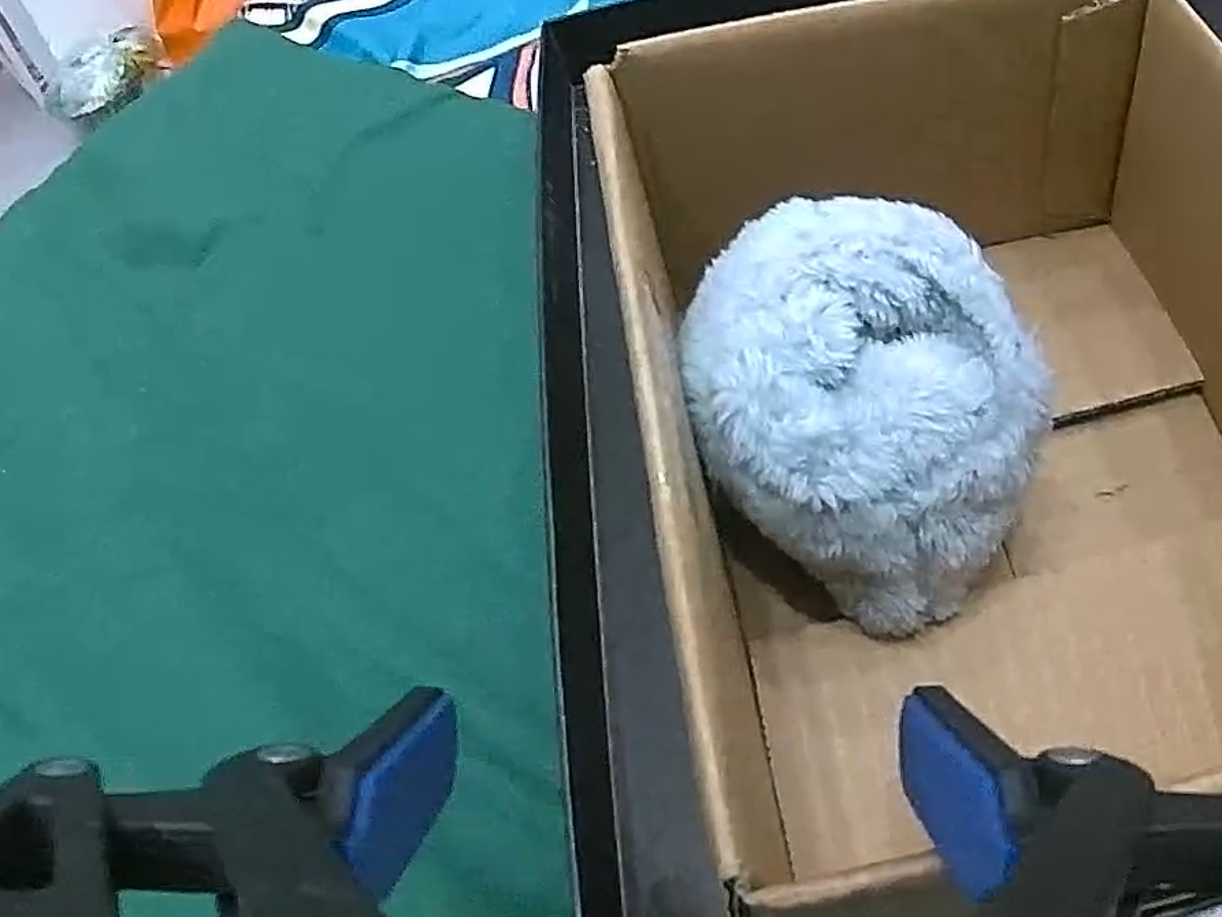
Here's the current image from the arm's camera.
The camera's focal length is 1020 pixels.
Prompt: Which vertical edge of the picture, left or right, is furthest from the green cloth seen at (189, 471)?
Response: right

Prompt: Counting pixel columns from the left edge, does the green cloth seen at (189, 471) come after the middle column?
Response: no

